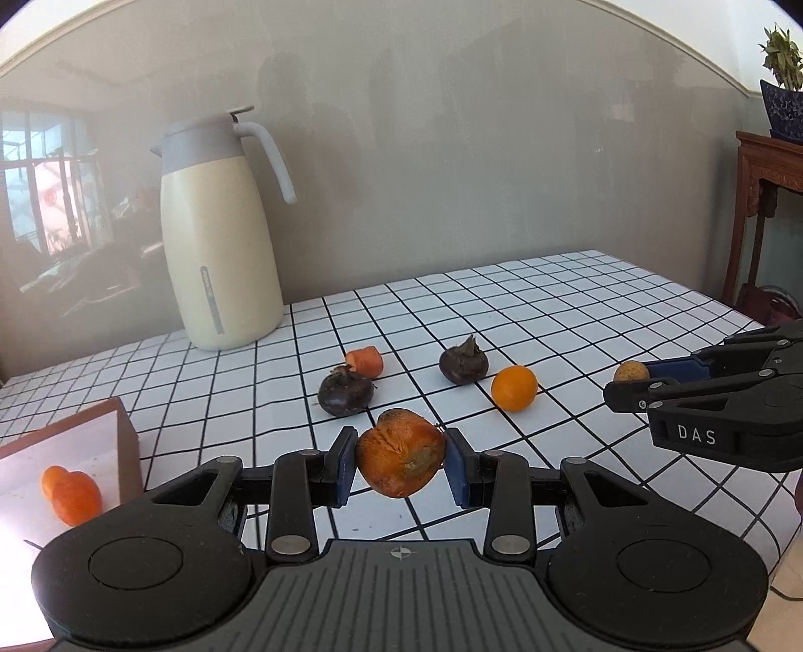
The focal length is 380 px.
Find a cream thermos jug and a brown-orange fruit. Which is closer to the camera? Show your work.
Cream thermos jug: pixel (219, 250), depth ≈ 36.1 cm
Brown-orange fruit: pixel (400, 454), depth ≈ 13.4 cm
Compare the depths: 13.4 < 36.1
Closer to the camera: brown-orange fruit
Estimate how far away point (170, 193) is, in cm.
32.9
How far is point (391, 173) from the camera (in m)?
0.51
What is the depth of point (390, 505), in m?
0.21
